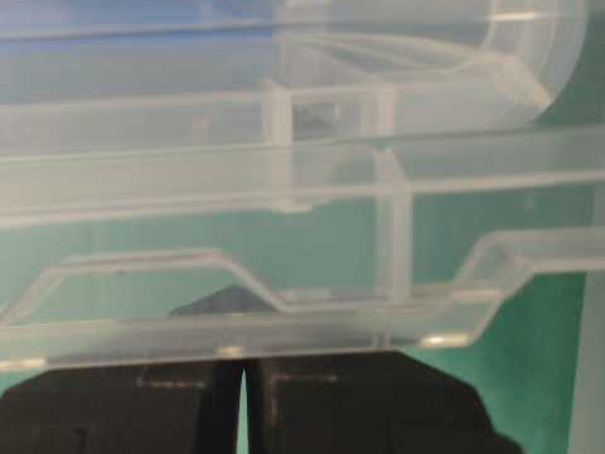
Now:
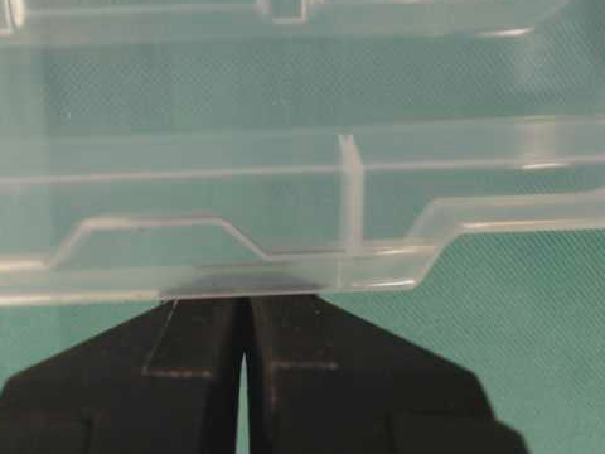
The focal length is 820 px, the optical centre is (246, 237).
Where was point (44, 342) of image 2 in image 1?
out of view
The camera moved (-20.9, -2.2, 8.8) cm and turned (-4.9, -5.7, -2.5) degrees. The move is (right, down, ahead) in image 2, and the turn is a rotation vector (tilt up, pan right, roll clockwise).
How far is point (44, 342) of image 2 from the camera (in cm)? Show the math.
Match in image 1: out of view, so can't triangulate
Estimated depth ≈ 23.0 cm
